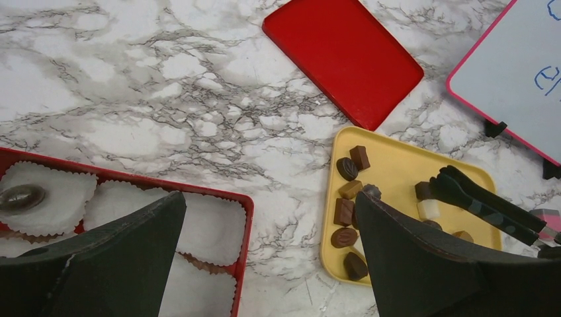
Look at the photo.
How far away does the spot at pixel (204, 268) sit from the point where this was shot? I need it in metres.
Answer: 0.301 m
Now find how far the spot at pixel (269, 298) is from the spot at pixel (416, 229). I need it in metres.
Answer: 0.286 m
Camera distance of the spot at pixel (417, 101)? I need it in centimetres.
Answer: 51.1 cm
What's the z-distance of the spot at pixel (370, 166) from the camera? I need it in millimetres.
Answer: 432 mm
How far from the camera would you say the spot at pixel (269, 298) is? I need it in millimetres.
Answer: 336 mm
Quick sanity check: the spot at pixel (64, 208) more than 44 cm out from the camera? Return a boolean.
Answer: false
